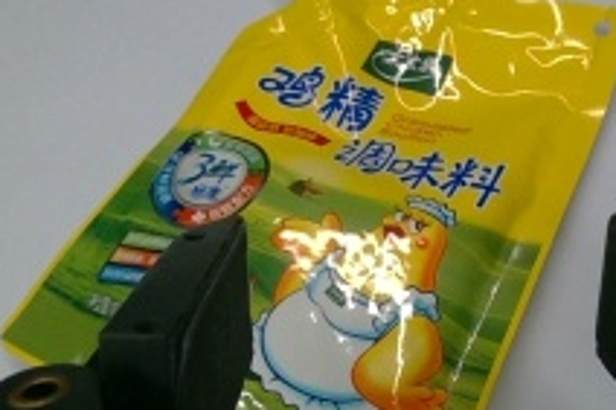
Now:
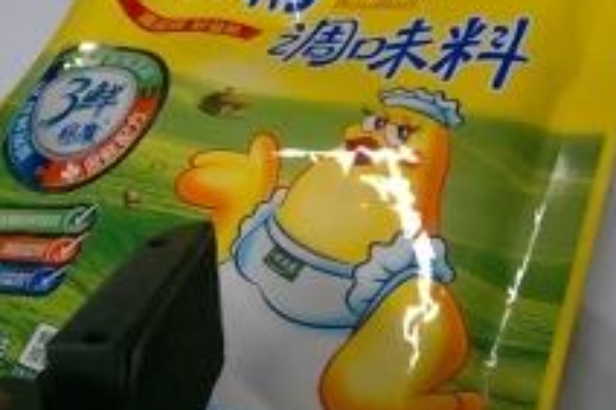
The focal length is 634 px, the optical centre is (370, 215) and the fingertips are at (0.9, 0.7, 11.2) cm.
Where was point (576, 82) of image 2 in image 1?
[529, 210]
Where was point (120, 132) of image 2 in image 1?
[235, 196]
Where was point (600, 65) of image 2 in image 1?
[544, 200]
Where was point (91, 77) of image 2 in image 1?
[215, 154]
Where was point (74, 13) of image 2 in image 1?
[200, 106]
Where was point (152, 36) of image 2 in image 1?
[256, 132]
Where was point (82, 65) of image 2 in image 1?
[208, 145]
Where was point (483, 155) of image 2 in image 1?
[466, 247]
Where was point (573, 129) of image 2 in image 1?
[523, 238]
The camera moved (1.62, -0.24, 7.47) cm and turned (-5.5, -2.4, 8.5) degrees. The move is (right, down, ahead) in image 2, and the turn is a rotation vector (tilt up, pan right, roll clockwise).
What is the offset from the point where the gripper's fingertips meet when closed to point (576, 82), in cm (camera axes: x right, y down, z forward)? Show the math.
Same point in image 1: (529, 210)
Lens distortion: small
Corrected for the turn = (529, 210) rotated by (5.5, 2.4, -8.5) degrees = (552, 123)
Shift in y = 123 - 82 = 41 px
Pixels from centre = 123 - 215 = -92 px
Depth = (focal length * move down - pixels from centre * move ahead) / shift = (634 * (-0.24) - (-92) * 7.47) / 41 = (-152.16 - (-687.24)) / 41 = 535.08 / 41 = 13.1 cm
Right of the camera = (x - centre x) * depth / focal length = (576 - 370) * 13.1 / 634 = 4.3 cm
Down from the camera = (y - centre y) * depth / focal length = (82 - 215) * 13.1 / 634 = -2.7 cm
Offset = (right, down, depth) - fingertips = (4.3, -2.7, 13.1) - (0.9, 0.7, 11.2) = (3.4, -3.4, 1.9) cm
Would the fingertips close on that exact spot? no
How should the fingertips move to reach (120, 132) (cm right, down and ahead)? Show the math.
Same point in image 1: (235, 196)
Lens distortion: small
Corrected for the turn = (235, 196) rotated by (5.5, 2.4, -8.5) degrees = (256, 154)
Shift in x = 256 - 120 = 136 px
Pixels from centre = 256 - 370 = -114 px
Depth = (focal length * move right - pixels from centre * move ahead) / shift = (634 * 1.62 - (-114) * 7.47) / 136 = (1027.08 - (-851.58)) / 136 = 1878.66 / 136 = 13.8 cm
Right of the camera = (x - centre x) * depth / focal length = (120 - 370) * 13.8 / 634 = -5.4 cm
Down from the camera = (y - centre y) * depth / focal length = (132 - 215) * 13.8 / 634 = -1.8 cm
Offset = (right, down, depth) - fingertips = (-5.4, -1.8, 13.8) - (0.9, 0.7, 11.2) = (-6.3, -2.5, 2.6) cm
Would the fingertips close on that exact spot? no
